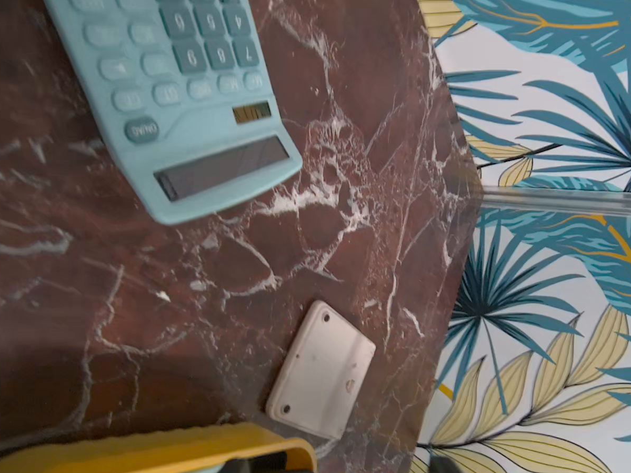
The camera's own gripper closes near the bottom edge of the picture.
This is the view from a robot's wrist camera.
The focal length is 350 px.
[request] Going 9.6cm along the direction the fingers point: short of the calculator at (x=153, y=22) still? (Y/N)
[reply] Y.
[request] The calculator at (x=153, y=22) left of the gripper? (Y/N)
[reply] Y.
